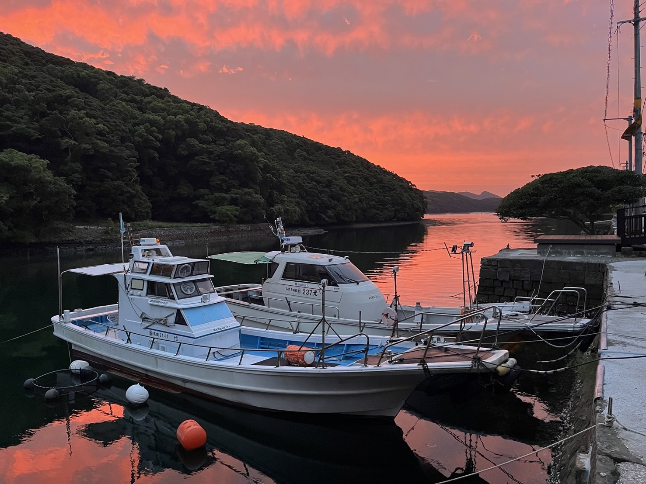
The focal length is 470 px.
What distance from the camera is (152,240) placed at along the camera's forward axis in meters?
13.0

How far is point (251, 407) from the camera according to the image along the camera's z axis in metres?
10.2

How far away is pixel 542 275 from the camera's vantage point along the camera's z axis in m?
16.7

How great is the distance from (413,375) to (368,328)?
437cm

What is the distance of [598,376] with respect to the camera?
6809 millimetres

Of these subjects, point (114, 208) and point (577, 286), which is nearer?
point (577, 286)

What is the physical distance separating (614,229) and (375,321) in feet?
82.6

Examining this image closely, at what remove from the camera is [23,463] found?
28.4 ft

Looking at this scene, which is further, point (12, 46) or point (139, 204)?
point (12, 46)

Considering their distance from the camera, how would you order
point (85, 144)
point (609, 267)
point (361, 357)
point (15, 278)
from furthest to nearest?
point (85, 144) > point (15, 278) > point (609, 267) > point (361, 357)

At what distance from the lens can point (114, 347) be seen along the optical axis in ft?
39.6

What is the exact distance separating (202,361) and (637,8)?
29.3 meters

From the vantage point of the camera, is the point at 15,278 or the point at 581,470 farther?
the point at 15,278

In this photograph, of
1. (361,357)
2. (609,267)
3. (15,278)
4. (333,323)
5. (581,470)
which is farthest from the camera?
(15,278)

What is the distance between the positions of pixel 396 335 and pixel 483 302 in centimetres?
767

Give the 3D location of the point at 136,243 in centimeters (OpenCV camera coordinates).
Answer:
(-566, 5, 1415)

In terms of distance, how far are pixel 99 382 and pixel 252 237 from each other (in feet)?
172

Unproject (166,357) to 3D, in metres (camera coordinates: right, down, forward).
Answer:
(-3.67, 2.72, 10.91)

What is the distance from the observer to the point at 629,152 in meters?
34.2

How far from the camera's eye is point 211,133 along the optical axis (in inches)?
2916

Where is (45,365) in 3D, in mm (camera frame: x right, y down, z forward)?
(-8205, 3650, 13766)

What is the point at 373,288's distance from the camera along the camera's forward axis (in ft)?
47.6

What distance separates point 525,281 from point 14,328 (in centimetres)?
1981
